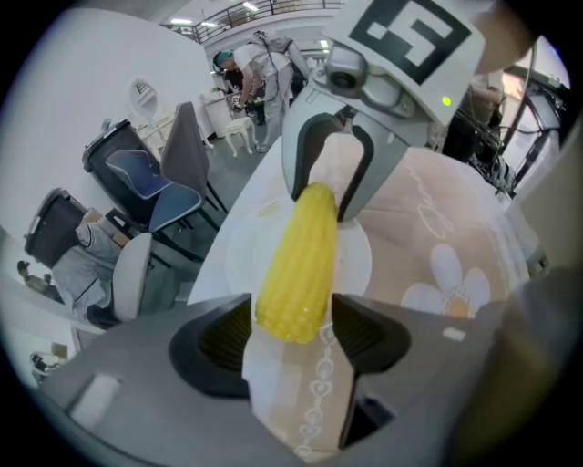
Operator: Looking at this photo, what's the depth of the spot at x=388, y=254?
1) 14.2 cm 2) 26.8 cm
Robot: 1)
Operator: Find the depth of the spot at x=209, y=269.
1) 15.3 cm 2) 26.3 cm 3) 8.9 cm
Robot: 1)
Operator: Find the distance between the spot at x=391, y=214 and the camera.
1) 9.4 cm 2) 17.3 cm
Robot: 2)
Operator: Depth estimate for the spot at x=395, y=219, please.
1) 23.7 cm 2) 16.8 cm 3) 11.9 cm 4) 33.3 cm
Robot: 2)
